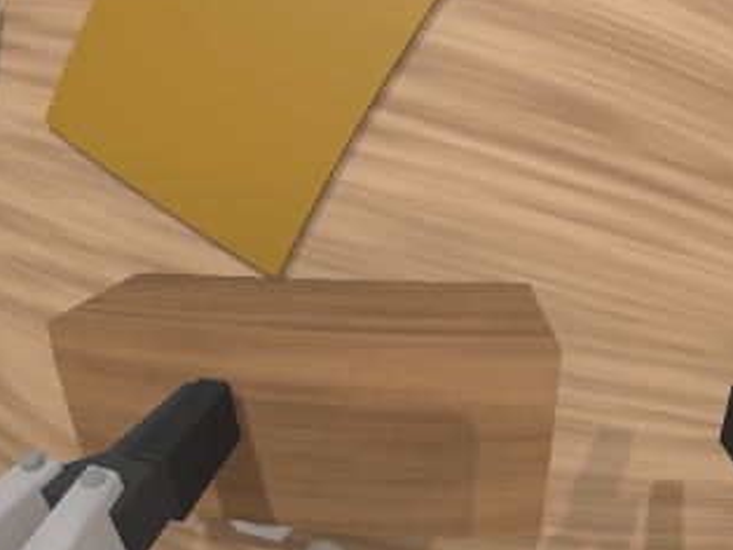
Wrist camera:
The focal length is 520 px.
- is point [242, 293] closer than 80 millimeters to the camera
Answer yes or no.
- No
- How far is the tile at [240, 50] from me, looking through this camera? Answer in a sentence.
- I'd estimate 128 millimeters.
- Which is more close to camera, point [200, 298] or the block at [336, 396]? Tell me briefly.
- Going with the block at [336, 396].
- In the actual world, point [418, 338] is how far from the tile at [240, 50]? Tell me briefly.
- Just about 88 millimeters.
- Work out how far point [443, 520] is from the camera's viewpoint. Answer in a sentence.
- I'd estimate 108 millimeters.
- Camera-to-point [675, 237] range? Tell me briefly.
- 125 millimeters or so.
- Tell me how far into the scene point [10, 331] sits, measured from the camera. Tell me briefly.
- Somewhere near 173 millimeters.
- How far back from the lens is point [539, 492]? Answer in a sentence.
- The camera is 103 millimeters from point [539, 492].
